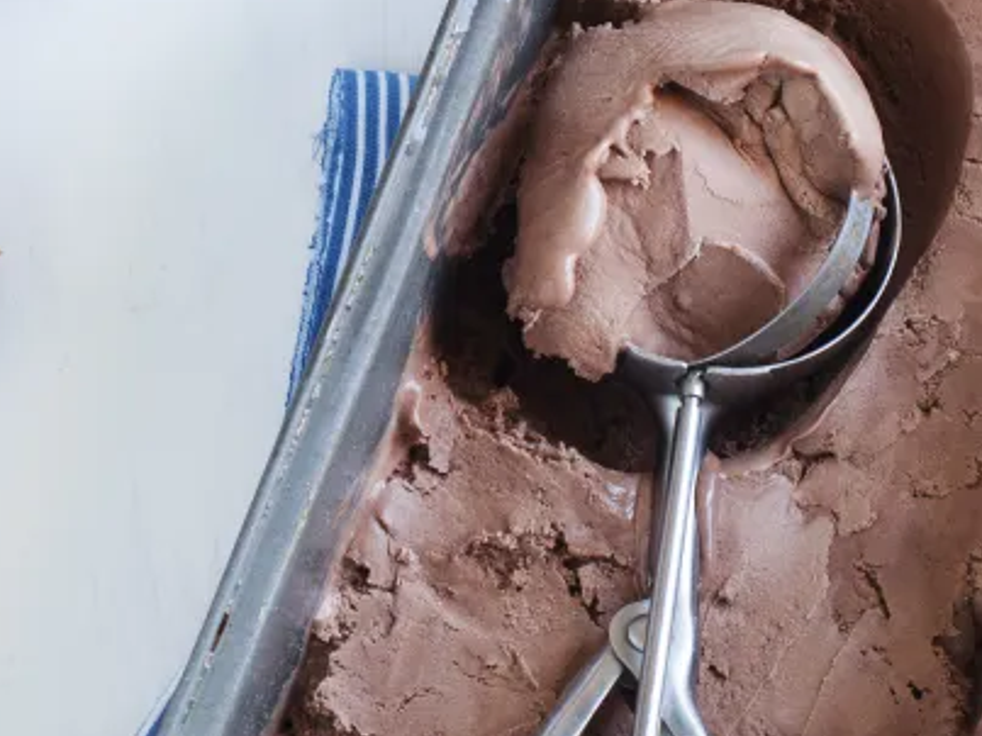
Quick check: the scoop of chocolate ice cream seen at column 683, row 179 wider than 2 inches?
yep
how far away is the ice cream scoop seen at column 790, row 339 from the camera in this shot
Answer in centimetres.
That's 45.5 centimetres.
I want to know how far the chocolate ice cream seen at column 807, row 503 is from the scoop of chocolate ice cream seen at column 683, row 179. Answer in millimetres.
~53 millimetres
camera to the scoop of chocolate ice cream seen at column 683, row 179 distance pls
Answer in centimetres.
45.1 centimetres.
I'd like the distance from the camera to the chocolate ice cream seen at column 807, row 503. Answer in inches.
Somewhere near 18.0 inches.
